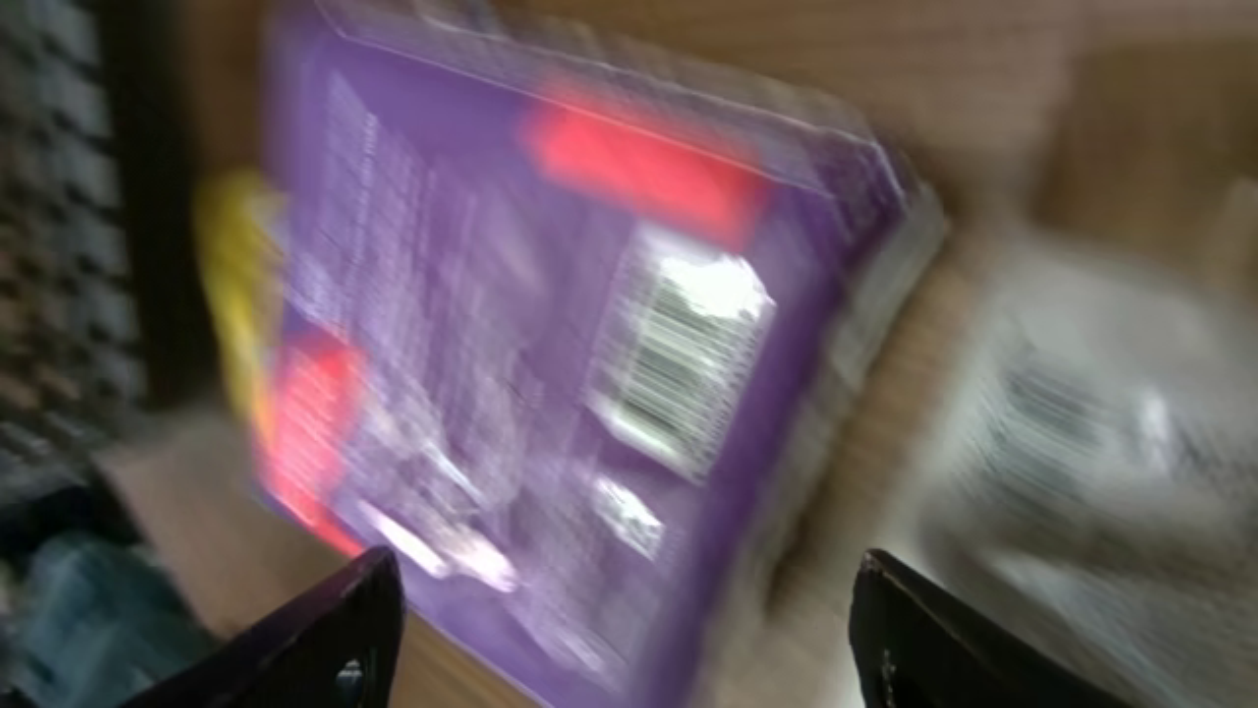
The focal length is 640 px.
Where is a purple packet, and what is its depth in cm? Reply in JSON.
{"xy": [586, 235], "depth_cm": 10.1}
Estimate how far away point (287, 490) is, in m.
0.149
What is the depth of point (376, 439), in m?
0.131
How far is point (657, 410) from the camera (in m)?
0.103
